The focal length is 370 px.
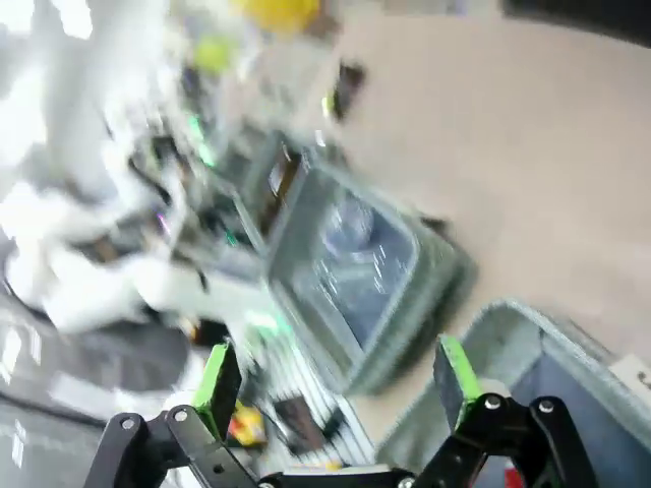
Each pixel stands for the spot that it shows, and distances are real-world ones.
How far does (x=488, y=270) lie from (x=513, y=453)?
0.316m

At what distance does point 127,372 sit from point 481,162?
12.637 feet

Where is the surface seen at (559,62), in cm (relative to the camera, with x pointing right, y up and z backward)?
(29.3, 23.7, -35.6)

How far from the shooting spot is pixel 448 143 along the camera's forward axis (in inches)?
19.21

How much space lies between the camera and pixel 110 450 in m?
0.079

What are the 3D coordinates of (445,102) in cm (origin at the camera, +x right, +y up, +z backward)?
(18.1, 22.7, -51.4)

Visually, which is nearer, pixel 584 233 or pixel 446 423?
pixel 584 233

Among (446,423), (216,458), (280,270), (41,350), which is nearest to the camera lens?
(216,458)

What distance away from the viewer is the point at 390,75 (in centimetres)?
65.3

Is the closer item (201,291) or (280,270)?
(280,270)

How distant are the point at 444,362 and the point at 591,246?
0.264m

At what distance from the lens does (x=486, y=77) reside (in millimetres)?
454

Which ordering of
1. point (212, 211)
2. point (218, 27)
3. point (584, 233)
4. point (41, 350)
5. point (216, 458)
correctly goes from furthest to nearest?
point (218, 27) → point (41, 350) → point (212, 211) → point (584, 233) → point (216, 458)

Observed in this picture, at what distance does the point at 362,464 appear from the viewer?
0.617 metres

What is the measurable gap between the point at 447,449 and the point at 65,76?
168.97 inches

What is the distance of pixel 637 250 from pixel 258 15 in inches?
90.74

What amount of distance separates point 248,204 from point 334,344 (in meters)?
0.500

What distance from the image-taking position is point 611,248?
0.271m

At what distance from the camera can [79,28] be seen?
2631 mm

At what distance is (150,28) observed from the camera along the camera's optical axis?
352.7cm

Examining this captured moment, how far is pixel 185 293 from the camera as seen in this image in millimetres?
875

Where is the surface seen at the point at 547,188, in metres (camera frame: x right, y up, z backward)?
(0.238, 0.067, -0.345)

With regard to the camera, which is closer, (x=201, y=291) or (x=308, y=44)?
(x=201, y=291)
